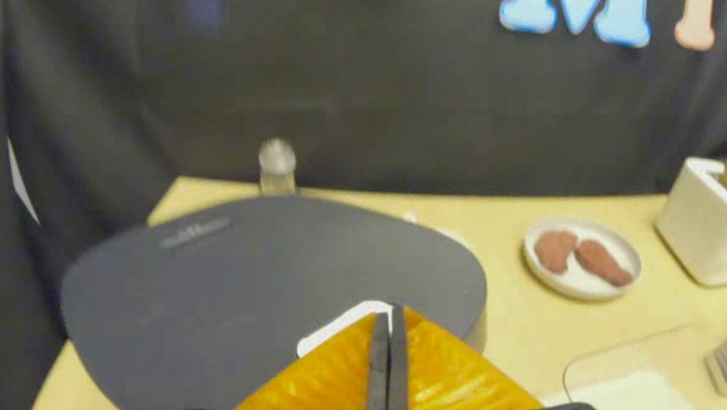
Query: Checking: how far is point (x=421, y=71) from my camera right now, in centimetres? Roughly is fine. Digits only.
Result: 68
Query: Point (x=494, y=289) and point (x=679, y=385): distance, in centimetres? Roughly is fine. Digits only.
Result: 34
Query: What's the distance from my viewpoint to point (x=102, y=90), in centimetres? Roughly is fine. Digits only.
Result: 62
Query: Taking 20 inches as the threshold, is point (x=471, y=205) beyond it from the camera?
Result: yes
